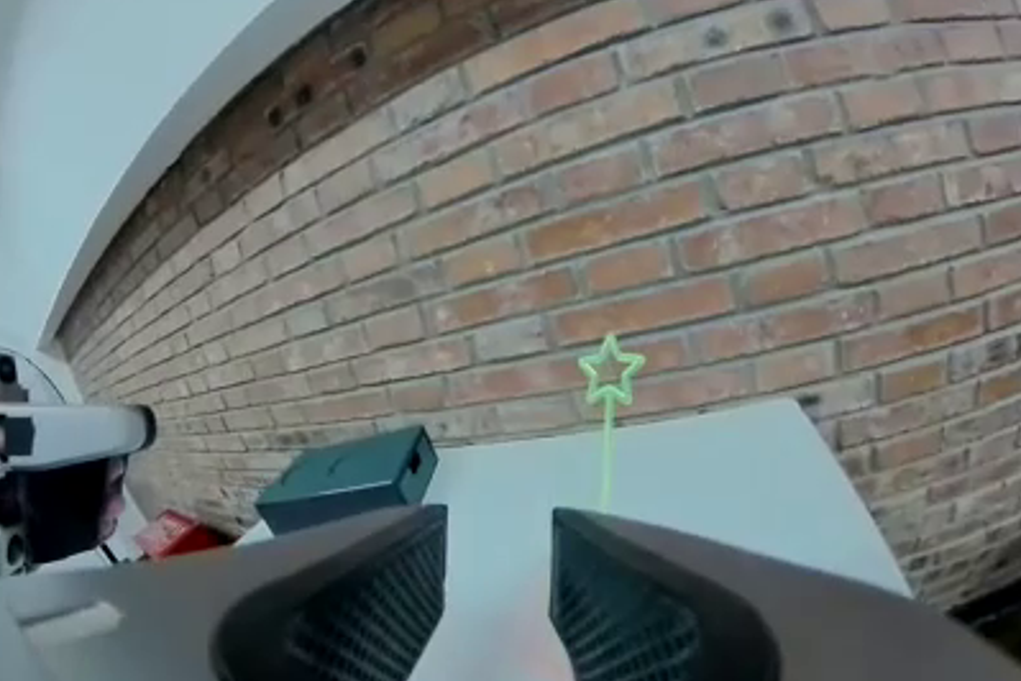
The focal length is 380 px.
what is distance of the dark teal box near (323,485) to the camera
About 49.1 cm
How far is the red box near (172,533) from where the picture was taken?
About 97.4 cm
